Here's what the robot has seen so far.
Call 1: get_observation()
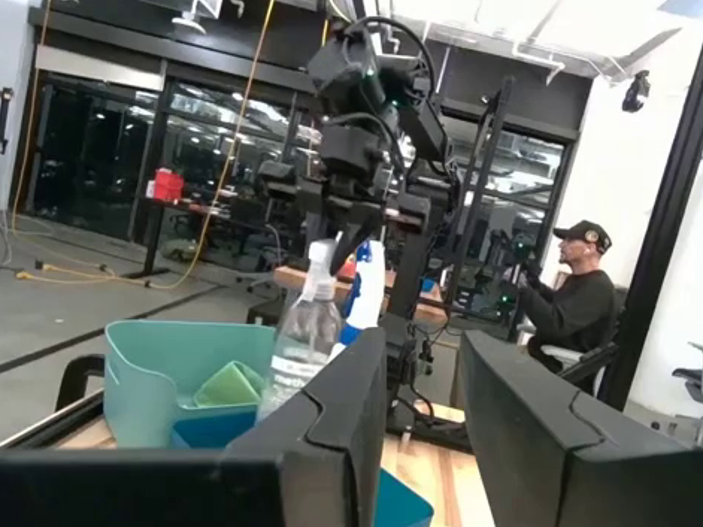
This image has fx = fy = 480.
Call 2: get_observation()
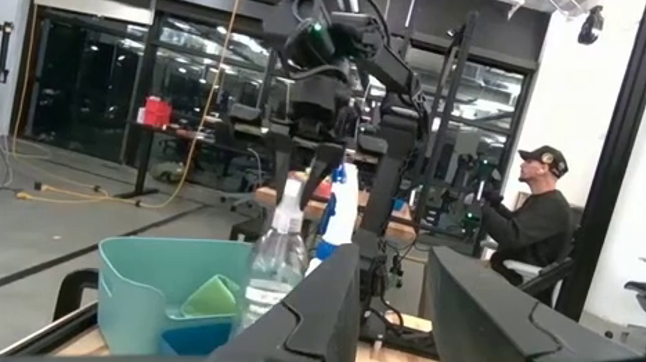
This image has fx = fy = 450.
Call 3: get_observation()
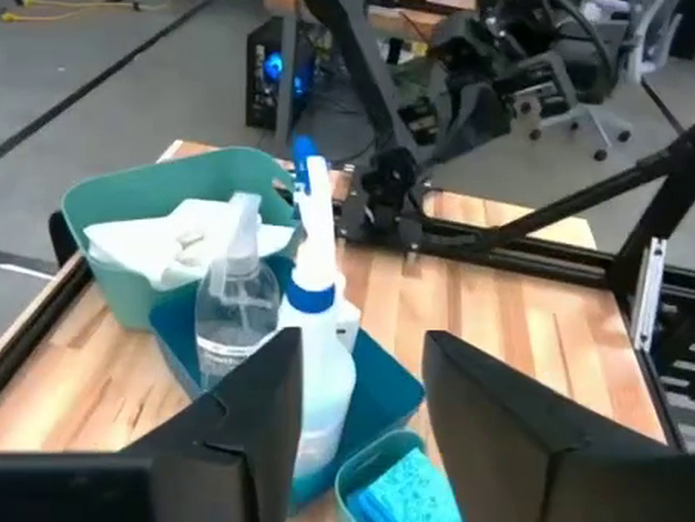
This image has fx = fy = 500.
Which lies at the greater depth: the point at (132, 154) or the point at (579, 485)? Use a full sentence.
For the point at (132, 154) versus the point at (579, 485), the deeper object is the point at (132, 154).
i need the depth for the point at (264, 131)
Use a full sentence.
Along the camera's viewing axis, the point at (264, 131) is 279 cm out.
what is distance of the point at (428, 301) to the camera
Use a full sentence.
The point at (428, 301) is at a depth of 70 cm.
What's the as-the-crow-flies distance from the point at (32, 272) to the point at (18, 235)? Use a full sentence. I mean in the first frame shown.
The actual distance between the point at (32, 272) and the point at (18, 235) is close to 140 cm.
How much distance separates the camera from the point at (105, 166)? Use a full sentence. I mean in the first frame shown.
The camera is separated from the point at (105, 166) by 545 cm.
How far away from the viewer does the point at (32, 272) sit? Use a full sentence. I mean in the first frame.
The depth at the point at (32, 272) is 414 cm.
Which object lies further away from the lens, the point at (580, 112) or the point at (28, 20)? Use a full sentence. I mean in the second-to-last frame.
Comparing the point at (580, 112) with the point at (28, 20), the object at greater depth is the point at (28, 20).
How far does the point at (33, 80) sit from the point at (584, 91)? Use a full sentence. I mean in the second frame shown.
The straight-line distance between the point at (584, 91) and the point at (33, 80) is 623 cm.
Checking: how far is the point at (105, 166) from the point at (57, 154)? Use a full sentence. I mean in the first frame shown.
Between the point at (105, 166) and the point at (57, 154), the distance is 54 cm.
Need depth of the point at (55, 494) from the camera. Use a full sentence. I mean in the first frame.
The depth of the point at (55, 494) is 4 cm.
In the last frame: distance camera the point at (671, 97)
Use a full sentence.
The camera sees the point at (671, 97) at a depth of 401 cm.
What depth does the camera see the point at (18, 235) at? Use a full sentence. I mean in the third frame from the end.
Measured from the camera, the point at (18, 235) is 522 cm away.
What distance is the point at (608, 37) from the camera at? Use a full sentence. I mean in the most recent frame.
The depth at the point at (608, 37) is 49 cm.
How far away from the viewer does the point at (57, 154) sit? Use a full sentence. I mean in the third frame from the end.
The distance between the lens and the point at (57, 154) is 548 cm.
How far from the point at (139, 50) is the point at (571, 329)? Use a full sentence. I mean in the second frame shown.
The distance separating the point at (571, 329) and the point at (139, 50) is roughly 593 cm.
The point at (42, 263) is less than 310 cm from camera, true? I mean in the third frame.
yes
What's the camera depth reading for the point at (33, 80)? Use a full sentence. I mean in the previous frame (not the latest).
The range from the camera to the point at (33, 80) is 552 cm.
